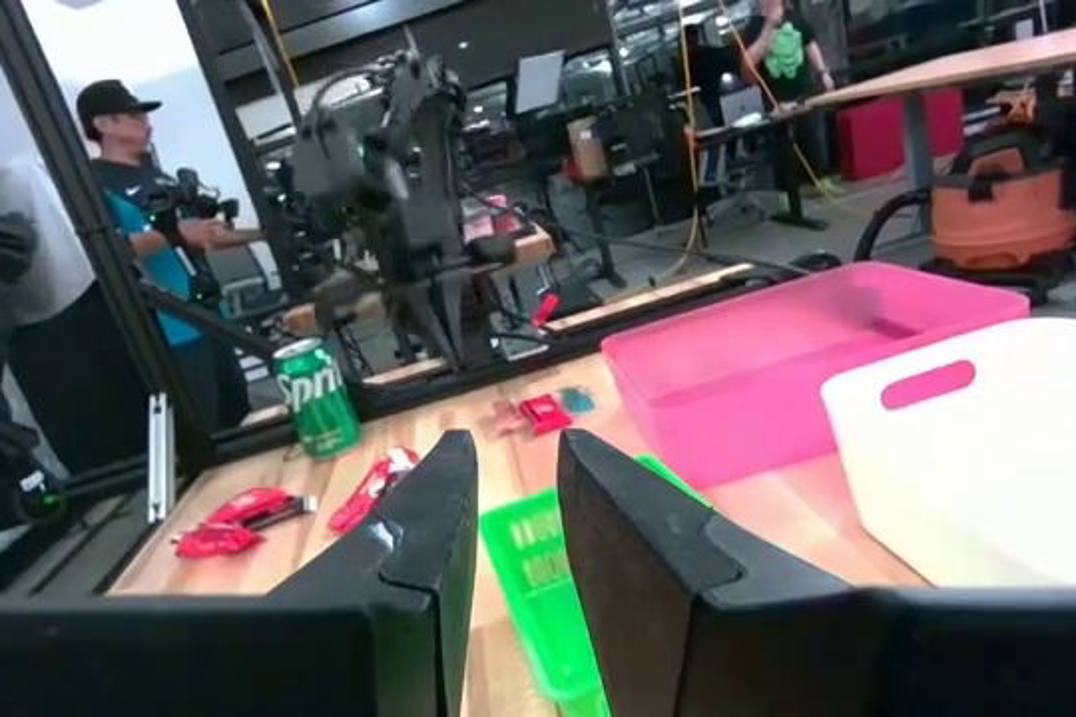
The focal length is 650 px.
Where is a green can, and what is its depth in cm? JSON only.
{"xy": [307, 375], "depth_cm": 67.0}
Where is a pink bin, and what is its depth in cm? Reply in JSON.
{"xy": [720, 369], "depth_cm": 59.8}
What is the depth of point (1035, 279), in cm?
249.4
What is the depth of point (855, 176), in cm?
425.0
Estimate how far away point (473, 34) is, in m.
3.974
